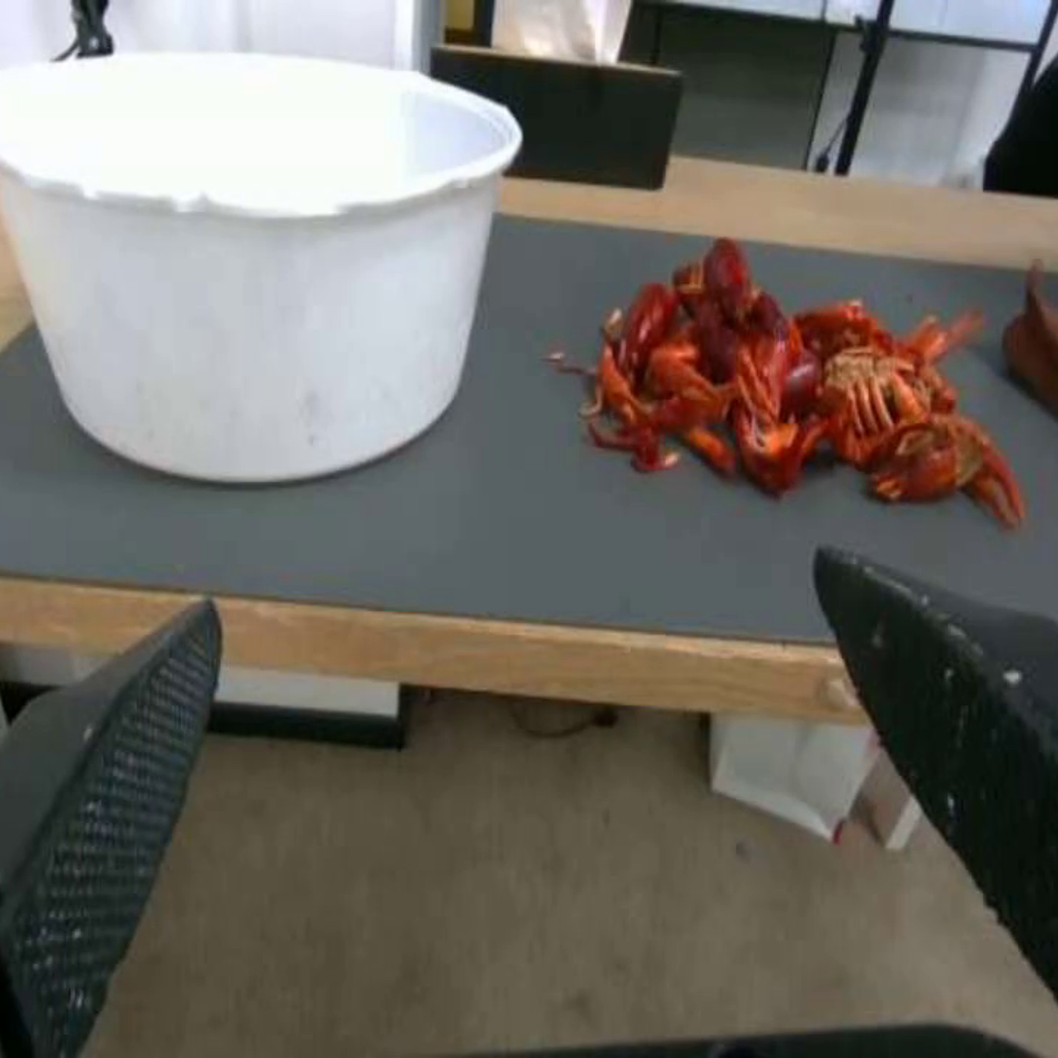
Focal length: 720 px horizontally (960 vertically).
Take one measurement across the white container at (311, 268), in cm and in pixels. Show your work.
True size ≈ 17.2 cm
Opposite edges: (19, 268), (481, 268)
Size in pixels = 481 − 19 = 462 px
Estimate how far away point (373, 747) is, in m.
1.107
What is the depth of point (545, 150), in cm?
67.9
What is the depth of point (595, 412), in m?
0.362
